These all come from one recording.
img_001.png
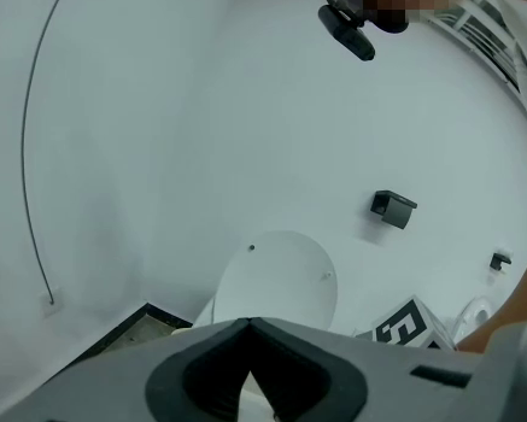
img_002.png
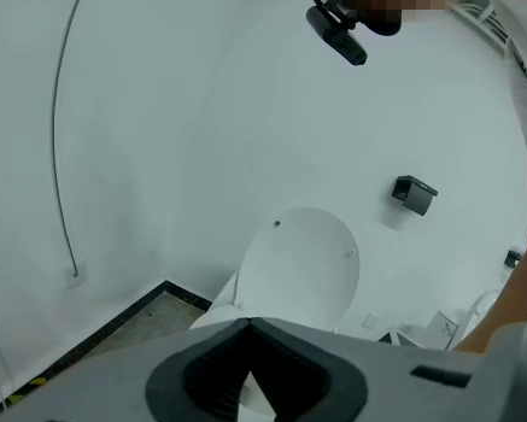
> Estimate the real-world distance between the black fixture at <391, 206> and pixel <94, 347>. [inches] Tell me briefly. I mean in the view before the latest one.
They're about 58.9 inches apart.
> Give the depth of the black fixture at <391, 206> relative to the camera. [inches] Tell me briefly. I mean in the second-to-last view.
Somewhere near 28.9 inches.
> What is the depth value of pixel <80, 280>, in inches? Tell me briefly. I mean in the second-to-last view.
Roughly 17.9 inches.
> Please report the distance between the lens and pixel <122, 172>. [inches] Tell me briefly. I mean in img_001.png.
Roughly 23.6 inches from the viewpoint.
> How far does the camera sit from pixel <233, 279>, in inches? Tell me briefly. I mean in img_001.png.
It's roughly 21.7 inches from the lens.
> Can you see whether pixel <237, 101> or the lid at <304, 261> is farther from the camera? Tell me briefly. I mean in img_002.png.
It would be pixel <237, 101>.
